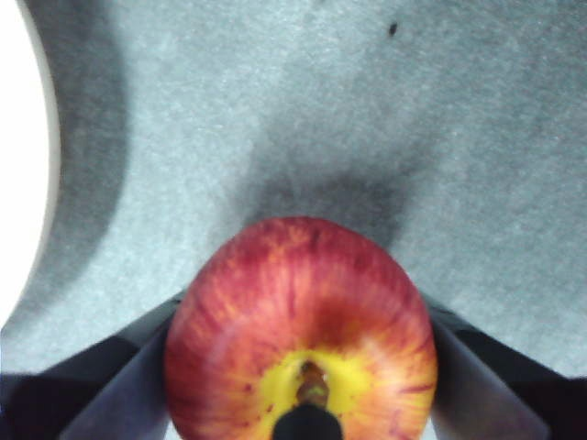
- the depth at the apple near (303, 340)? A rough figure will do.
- 9cm.
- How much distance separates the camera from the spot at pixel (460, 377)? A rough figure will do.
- 9cm.
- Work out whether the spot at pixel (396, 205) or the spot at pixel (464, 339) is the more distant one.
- The spot at pixel (396, 205).
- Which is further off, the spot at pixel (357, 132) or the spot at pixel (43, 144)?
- The spot at pixel (357, 132).
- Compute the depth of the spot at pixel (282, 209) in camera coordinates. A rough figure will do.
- 15cm.
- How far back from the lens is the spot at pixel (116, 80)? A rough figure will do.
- 14cm.
